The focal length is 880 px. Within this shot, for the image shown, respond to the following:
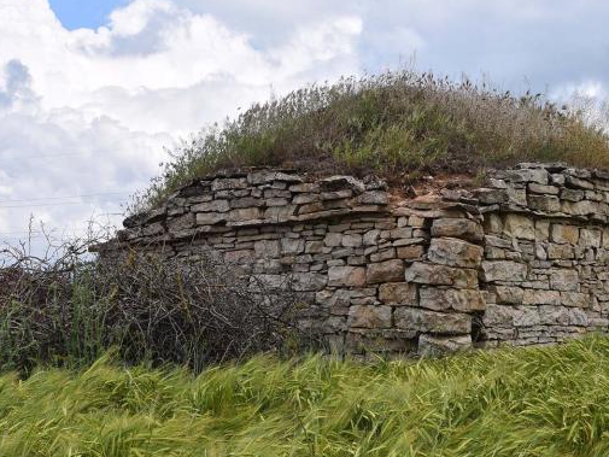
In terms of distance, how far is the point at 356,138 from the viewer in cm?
1167

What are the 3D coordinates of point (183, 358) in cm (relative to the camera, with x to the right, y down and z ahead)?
(-117, 126, 845)

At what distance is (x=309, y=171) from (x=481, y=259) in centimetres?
238

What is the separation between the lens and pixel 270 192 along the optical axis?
10.8 meters

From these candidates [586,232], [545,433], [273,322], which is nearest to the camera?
[545,433]

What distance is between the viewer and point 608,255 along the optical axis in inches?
479

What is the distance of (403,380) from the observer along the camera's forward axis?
776 centimetres

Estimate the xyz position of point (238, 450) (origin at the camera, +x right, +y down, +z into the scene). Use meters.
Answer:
(-0.38, 1.26, 4.93)

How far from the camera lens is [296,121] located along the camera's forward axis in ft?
40.4

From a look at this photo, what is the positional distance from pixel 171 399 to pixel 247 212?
4.87 m

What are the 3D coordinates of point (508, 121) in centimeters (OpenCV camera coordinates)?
(285, -150, 1241)

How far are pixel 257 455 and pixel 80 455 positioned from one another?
0.98m

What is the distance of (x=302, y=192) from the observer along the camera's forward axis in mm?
10634

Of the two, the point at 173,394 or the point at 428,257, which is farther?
the point at 428,257

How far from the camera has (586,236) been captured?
1181 cm

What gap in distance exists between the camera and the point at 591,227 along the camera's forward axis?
1196 cm

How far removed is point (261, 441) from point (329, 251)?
5.38 meters

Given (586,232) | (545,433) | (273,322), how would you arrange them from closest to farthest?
1. (545,433)
2. (273,322)
3. (586,232)

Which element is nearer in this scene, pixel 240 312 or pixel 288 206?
pixel 240 312

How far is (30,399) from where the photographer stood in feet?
19.5

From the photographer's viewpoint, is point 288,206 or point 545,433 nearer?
point 545,433

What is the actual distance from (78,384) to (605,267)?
818 cm

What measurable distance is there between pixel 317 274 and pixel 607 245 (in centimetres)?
437
